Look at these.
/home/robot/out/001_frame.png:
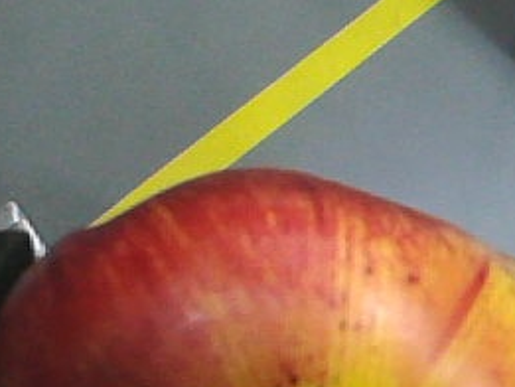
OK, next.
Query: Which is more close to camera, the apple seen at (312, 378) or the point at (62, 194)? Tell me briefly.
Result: The apple seen at (312, 378) is nearer.
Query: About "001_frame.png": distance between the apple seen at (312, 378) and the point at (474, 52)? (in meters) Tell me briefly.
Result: Around 1.16 m, point to point.
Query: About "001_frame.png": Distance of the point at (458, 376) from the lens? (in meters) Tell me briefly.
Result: Depth: 0.09 m.
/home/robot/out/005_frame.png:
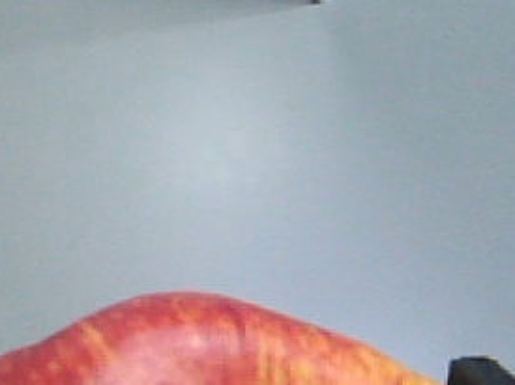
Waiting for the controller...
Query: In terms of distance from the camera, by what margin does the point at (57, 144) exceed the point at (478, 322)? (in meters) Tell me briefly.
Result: 0.23 m behind.
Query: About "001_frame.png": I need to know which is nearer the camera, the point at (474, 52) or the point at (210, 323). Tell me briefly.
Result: The point at (210, 323) is nearer the lens.
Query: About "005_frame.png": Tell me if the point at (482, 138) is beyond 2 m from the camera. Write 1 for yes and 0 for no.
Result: 0
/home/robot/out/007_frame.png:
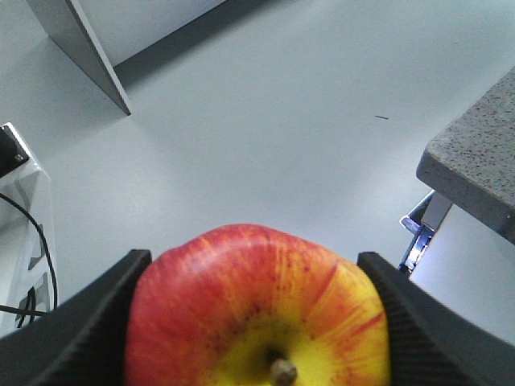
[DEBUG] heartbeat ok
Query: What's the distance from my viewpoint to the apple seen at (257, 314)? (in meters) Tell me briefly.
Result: Somewhere near 0.09 m.
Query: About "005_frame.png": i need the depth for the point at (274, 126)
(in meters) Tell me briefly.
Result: Estimated at 1.40 m.
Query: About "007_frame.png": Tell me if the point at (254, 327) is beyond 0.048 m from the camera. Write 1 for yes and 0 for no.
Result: 1
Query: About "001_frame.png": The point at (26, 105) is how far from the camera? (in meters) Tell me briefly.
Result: Roughly 1.30 m from the viewpoint.
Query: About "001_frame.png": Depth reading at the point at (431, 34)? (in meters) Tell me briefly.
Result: I'd say 1.22 m.
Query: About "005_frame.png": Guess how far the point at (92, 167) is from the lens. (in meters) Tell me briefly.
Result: 1.39 m from the camera.
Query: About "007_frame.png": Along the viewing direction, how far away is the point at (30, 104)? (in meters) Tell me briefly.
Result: Somewhere near 1.71 m.
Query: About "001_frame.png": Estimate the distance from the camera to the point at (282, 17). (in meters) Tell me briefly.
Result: That's 1.28 m.
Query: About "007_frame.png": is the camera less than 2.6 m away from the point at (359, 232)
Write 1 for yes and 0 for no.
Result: 1
